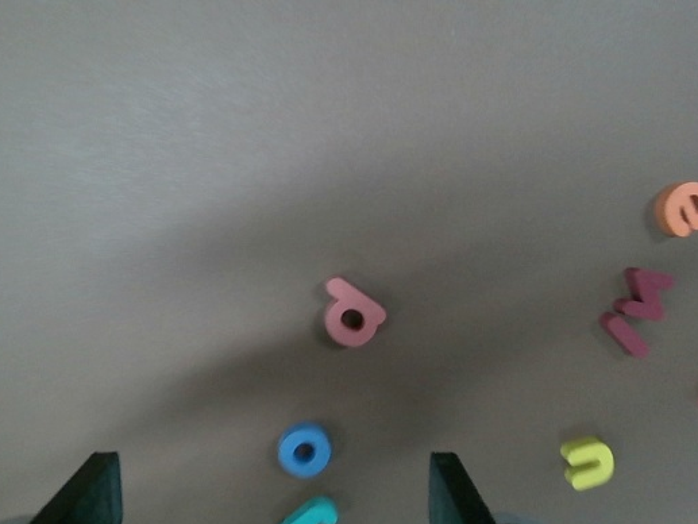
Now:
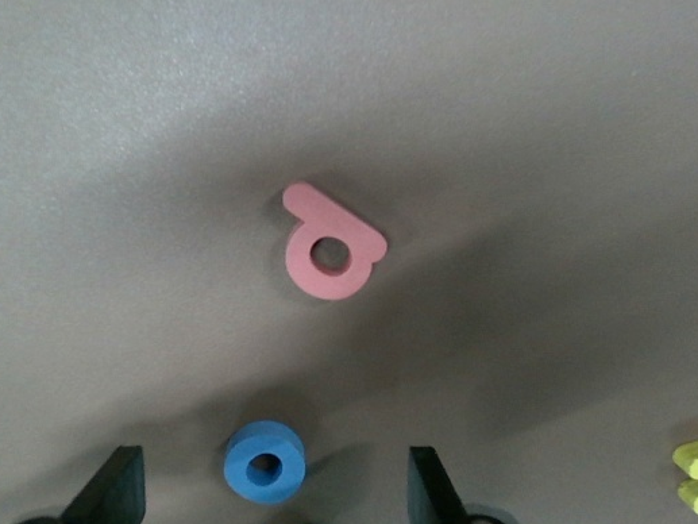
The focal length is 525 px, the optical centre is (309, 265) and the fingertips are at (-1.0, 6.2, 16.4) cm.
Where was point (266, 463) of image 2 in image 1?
[305, 450]
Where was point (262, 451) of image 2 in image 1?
[303, 442]
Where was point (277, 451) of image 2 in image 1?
[313, 442]
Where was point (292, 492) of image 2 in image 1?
[321, 470]
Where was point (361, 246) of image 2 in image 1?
[370, 315]
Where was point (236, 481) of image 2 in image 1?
[285, 461]
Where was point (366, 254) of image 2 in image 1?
[374, 319]
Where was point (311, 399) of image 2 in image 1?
[336, 409]
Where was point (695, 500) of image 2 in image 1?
[573, 480]
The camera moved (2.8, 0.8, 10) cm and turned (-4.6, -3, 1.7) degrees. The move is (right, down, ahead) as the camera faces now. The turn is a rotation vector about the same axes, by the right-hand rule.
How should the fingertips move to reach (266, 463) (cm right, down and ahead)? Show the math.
Match in image 1: (305, 450)
Lens distortion: small
Without the rotation = (305, 450) rotated by (4.6, 3, -1.7) degrees = (337, 404)
Disparity in x = 337 - 266 = 71 px
Pixels from centre = 337 - 309 = 28 px
Depth = (focal length · move right - pixels from centre · move ahead) / disparity = (525 · 2.8 - 28 · 10) / 71 = (1470 - 280) / 71 = 1190 / 71 = 16.8 cm
Right of the camera = (x - centre x) · depth / focal length = (266 - 309) · 16.8 / 525 = -1.4 cm
Down from the camera = (y - centre y) · depth / focal length = (463 - 265) · 16.8 / 525 = 6.3 cm
From the fingertips = (right, down, depth) - fingertips = (-1.4, 6.3, 16.8) - (-1.0, 6.2, 16.4) = (-0.4, 0.1, 0.4) cm
Between the fingers? yes
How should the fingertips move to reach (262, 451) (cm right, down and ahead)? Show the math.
Match in image 1: (303, 442)
Lens distortion: small
Without the rotation = (303, 442) rotated by (4.6, 3, -1.7) degrees = (335, 396)
Disparity in x = 335 - 262 = 73 px
Pixels from centre = 335 - 309 = 26 px
Depth = (focal length · move right - pixels from centre · move ahead) / disparity = (525 · 2.8 - 26 · 10) / 73 = (1470 - 260) / 73 = 1210 / 73 = 16.6 cm
Right of the camera = (x - centre x) · depth / focal length = (262 - 309) · 16.6 / 525 = -1.5 cm
Down from the camera = (y - centre y) · depth / focal length = (451 - 265) · 16.6 / 525 = 5.9 cm
From the fingertips = (right, down, depth) - fingertips = (-1.5, 5.9, 16.6) - (-1.0, 6.2, 16.4) = (-0.5, -0.3, 0.2) cm
Between the fingers? yes
